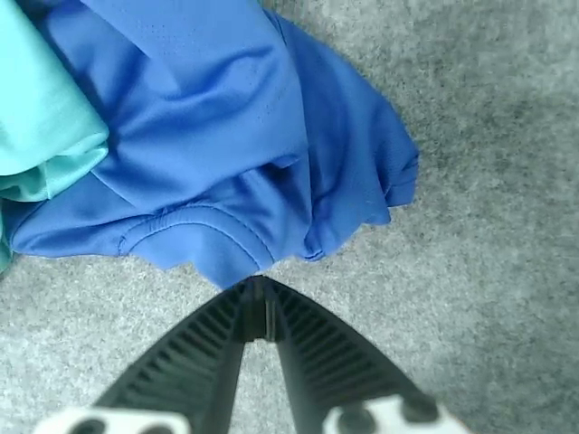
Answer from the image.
Give the depth of the teal shirt at <42, 108> relative to the camera.
Approximately 14.8 cm.
Pick the farther one: point <336, 344> or point <536, 121>.
Point <536, 121>.
How far away does the blue shirt at <235, 136> sit from the point where this was shot?
Approximately 15.3 cm.
From where this photo was taken, how far away is point <520, 193>?
Approximately 18.4 cm.
Does the gap between the lens and point <315, 247> exceed 10 cm? Return a boolean.
True
